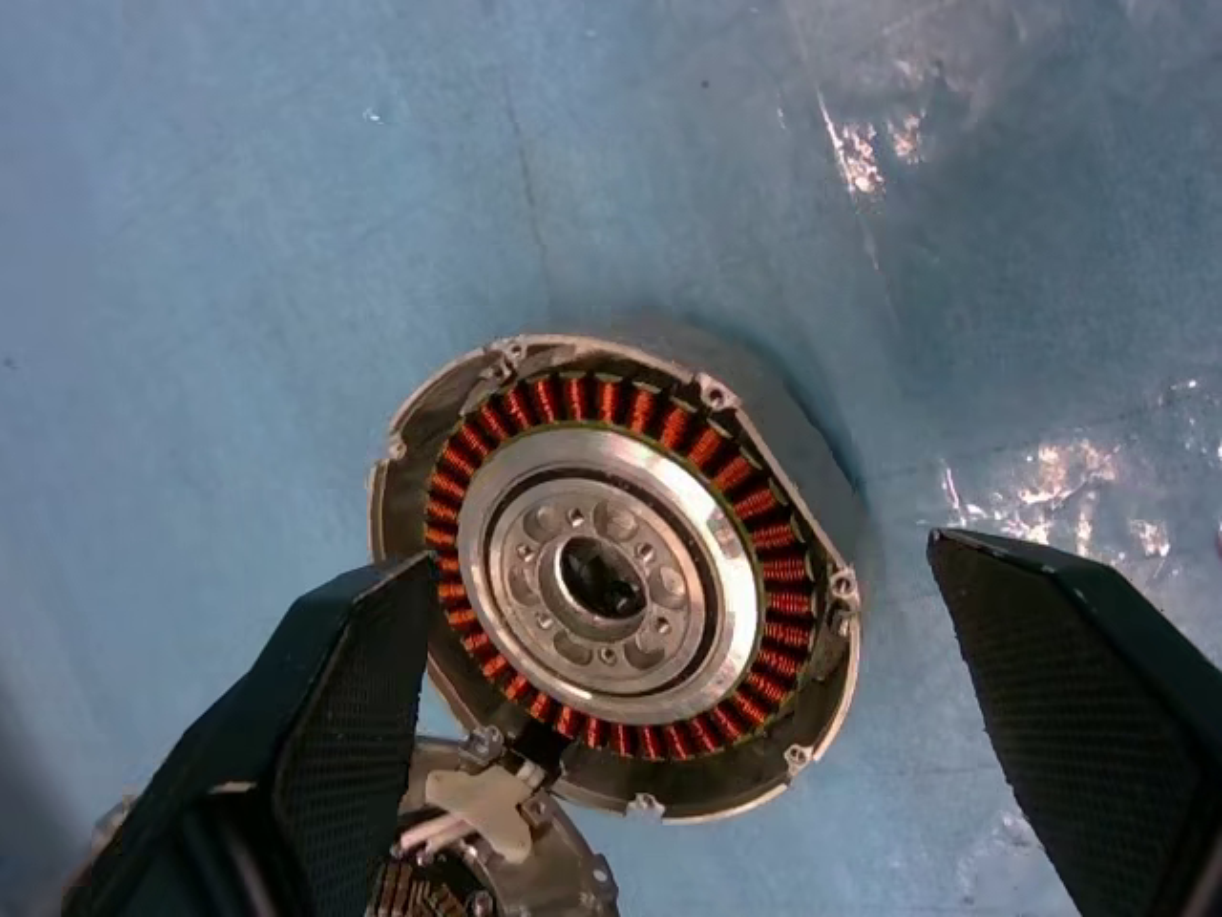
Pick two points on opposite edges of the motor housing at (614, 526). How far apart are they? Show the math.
Physical span ≈ 10.0 cm
Opposite edges: (519, 335), (753, 803)
Span in pixels = √((753 − 519)² + (803 − 335)²) = 523 px
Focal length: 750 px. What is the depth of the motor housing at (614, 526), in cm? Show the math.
Distance from the camera = focal length × physical span / span in pixels = 750 × 10.0 / 523 = 14.3 cm
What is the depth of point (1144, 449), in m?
0.121
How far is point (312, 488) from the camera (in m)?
0.213
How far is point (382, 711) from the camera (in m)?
0.084
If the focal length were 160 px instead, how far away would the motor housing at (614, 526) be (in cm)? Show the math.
Distance from the camera = focal length × physical span / span in pixels = 160 × 10.0 / 523 = 3.1 cm
